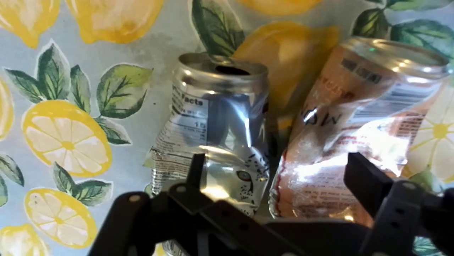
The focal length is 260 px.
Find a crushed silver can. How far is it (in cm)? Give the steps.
Location: (215, 125)
Edge pixels: (167, 121), (266, 142)
Span in pixels = √((266 - 167)² + (142 - 121)²) = 101 px
True span ≈ 6.4 cm
Depth = focal length × true span / span in pixels = 260 × 6.4 / 101 = 16.5 cm
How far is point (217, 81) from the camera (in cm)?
13.8
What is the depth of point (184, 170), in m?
0.179
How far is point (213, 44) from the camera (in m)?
0.178
